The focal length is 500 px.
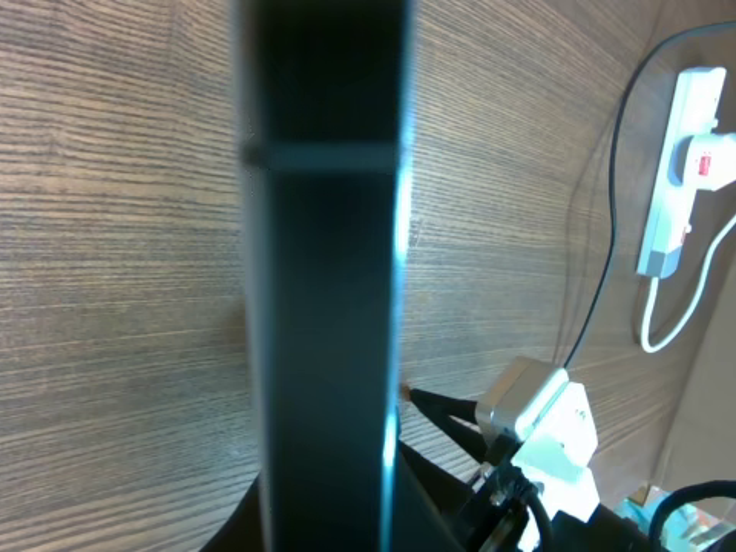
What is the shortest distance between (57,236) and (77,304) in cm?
2.6

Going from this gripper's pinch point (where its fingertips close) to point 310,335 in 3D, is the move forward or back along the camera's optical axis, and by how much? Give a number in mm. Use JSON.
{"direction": "back", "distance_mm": 45}

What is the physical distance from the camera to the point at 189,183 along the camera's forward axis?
0.193 metres

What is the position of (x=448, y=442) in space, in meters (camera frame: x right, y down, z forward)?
(0.061, 0.127, 0.382)

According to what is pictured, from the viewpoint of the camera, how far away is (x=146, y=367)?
20.2cm

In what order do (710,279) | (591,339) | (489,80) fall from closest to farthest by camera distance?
(489,80)
(591,339)
(710,279)

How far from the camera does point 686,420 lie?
0.877 m

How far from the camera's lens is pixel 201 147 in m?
0.192

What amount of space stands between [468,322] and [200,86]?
23.8 centimetres

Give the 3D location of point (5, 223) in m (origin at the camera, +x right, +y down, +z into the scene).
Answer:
(-0.119, -0.017, 0.156)

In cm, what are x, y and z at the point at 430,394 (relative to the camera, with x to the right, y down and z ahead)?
(3.9, 7.5, 31.8)

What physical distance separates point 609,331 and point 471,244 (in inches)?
11.62

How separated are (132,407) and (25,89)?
0.126 meters

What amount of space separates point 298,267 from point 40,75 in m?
0.156

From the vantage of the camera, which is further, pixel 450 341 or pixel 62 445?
pixel 450 341

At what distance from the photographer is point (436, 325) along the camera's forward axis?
0.329 metres

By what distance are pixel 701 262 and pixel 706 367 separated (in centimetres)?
25.8

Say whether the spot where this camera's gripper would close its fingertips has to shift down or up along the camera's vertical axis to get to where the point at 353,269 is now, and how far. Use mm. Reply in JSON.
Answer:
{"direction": "up", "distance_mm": 35}

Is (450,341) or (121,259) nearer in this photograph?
(121,259)

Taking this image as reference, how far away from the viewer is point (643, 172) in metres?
0.482

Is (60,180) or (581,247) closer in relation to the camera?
(60,180)

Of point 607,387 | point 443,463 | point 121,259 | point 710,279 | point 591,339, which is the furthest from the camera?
point 710,279

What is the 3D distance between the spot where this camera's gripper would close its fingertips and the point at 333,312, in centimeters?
5.5

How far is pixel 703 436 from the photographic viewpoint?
33.93 inches

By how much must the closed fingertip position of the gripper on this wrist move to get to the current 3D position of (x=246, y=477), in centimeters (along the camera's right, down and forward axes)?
(-5.8, 7.2, 16.1)

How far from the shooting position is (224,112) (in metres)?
0.195

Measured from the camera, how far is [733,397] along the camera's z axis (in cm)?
83.0
